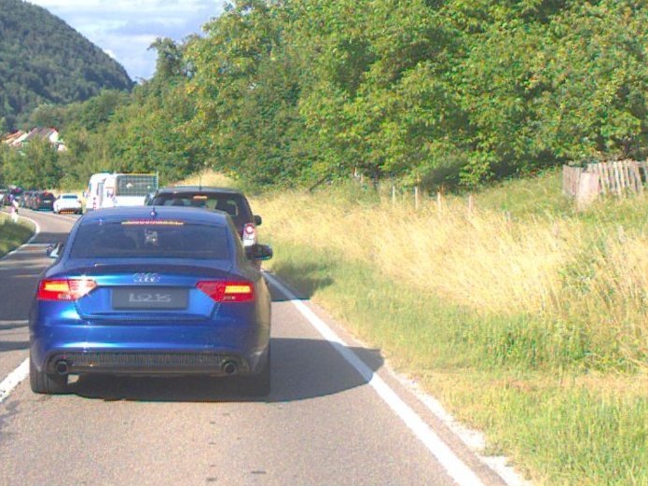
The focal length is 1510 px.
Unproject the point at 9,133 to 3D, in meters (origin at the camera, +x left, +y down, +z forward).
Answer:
(10.77, -3.56, 50.98)

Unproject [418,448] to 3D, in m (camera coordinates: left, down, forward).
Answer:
(-0.57, 1.19, 9.24)

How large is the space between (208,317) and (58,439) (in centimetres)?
157

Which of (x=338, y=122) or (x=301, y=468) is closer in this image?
(x=301, y=468)

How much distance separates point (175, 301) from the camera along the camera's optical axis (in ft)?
34.9

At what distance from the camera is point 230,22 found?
75124mm

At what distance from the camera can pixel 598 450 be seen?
27.7ft

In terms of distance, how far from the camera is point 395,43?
139 ft

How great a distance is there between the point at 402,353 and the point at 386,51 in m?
28.3

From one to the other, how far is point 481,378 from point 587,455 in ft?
12.8

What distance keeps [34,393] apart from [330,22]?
32471 millimetres

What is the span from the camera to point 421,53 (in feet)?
154

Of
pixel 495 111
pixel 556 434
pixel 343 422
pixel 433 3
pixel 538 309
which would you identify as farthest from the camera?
pixel 433 3

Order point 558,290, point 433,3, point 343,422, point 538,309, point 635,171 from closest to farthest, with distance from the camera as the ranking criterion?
point 343,422 < point 538,309 < point 558,290 < point 635,171 < point 433,3

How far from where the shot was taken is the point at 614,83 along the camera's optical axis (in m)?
33.9

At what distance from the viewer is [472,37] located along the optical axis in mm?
43250

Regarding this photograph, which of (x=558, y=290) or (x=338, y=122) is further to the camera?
(x=338, y=122)

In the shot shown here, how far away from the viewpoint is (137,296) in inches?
417

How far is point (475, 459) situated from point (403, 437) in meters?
0.82

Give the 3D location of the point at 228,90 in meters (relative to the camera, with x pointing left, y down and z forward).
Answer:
(4.77, -7.26, 75.17)

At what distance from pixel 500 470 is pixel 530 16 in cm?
3737

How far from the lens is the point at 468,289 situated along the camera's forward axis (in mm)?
18905

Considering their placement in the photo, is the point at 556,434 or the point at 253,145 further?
the point at 253,145
